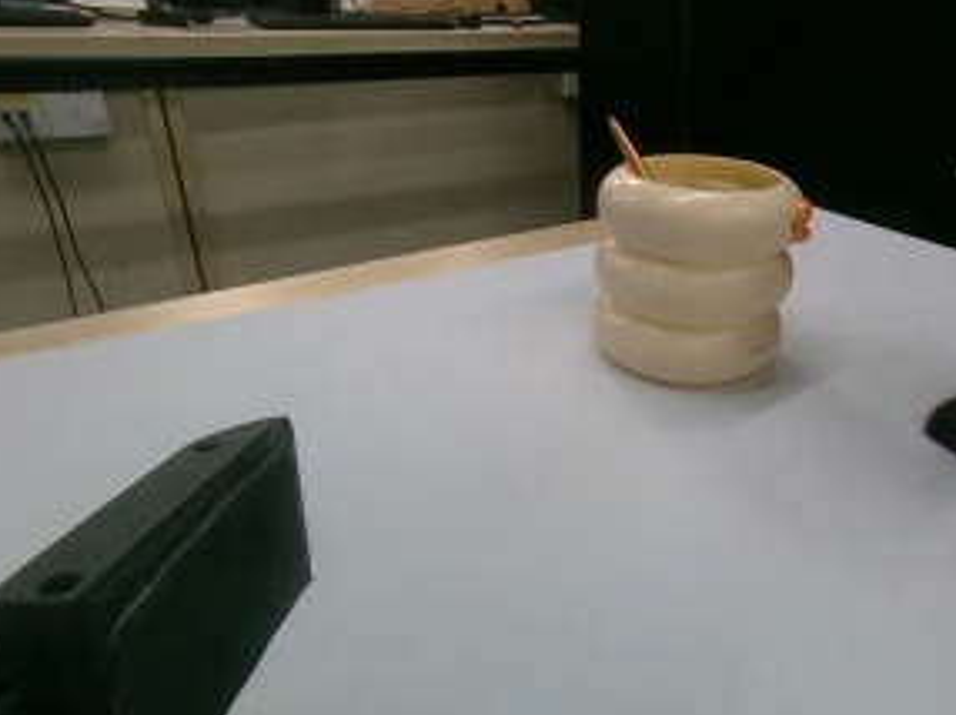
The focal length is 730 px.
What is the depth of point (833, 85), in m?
1.19
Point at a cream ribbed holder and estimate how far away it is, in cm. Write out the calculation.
Pixel: (690, 252)
Endpoints: (595, 263), (789, 274)
Span in the image = √((789 - 595)² + (274 - 263)²) = 194 px
Real span ≈ 9.5 cm
Distance from the camera = focal length × real span / span in the image = 730 × 9.5 / 194 = 35.7 cm
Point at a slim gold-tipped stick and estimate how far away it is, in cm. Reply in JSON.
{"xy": [636, 165], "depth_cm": 36.6}
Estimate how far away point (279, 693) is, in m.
0.21
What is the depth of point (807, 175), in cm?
128.8
